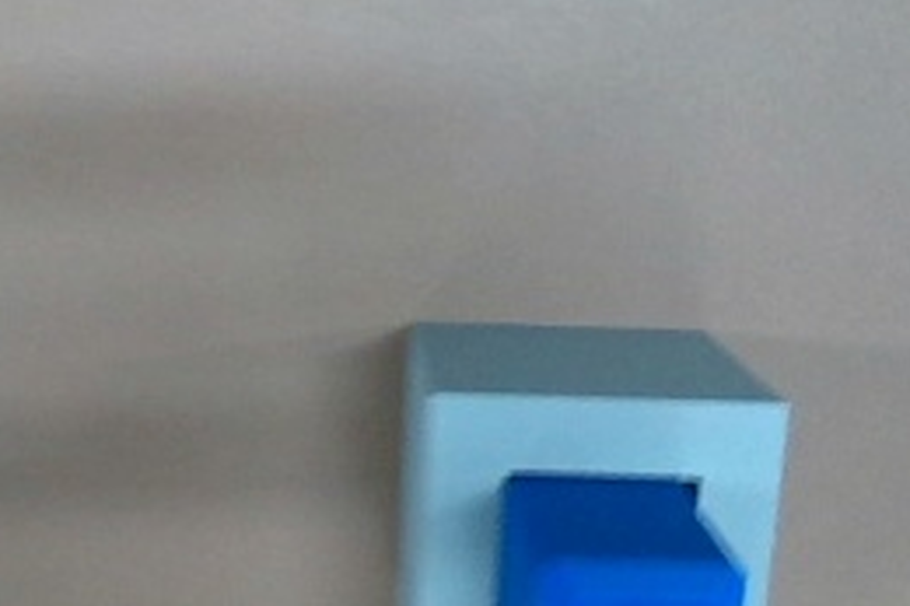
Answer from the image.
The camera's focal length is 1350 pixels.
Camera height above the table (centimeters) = 41.1
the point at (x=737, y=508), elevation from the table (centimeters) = 8.2
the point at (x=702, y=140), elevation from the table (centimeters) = 0.0
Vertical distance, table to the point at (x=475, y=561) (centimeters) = 8.0
